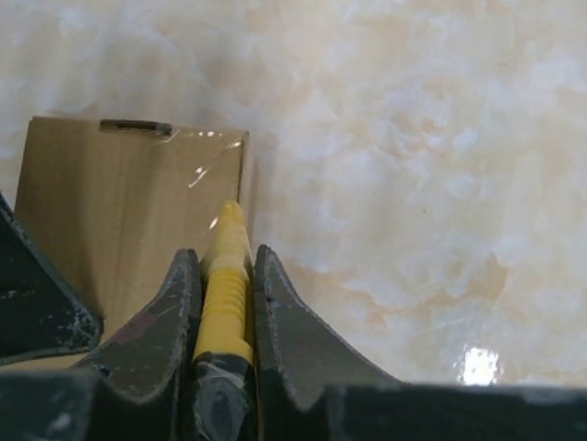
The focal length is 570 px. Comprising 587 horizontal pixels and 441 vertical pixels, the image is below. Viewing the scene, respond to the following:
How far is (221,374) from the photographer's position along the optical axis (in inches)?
3.43

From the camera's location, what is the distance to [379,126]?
0.274m

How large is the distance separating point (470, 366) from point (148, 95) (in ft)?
0.649

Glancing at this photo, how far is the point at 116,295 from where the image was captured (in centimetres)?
21.5

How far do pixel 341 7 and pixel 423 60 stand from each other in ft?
0.161

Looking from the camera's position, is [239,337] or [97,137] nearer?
[239,337]

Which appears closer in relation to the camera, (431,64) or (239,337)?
(239,337)

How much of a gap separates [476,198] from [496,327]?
0.058m

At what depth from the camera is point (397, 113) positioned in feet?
0.901

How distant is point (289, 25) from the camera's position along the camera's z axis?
0.927 ft

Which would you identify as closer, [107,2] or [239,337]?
[239,337]

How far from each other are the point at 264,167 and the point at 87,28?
0.397 feet

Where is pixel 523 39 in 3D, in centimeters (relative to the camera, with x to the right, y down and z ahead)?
(11.1, -8.8, 27.8)

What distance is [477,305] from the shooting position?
26.2cm

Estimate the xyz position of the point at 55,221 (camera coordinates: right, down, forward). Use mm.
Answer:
(-95, 0, 220)

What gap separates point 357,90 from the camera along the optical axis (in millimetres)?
277

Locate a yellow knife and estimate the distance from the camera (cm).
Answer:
(225,264), 13.1 cm

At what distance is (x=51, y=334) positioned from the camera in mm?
198
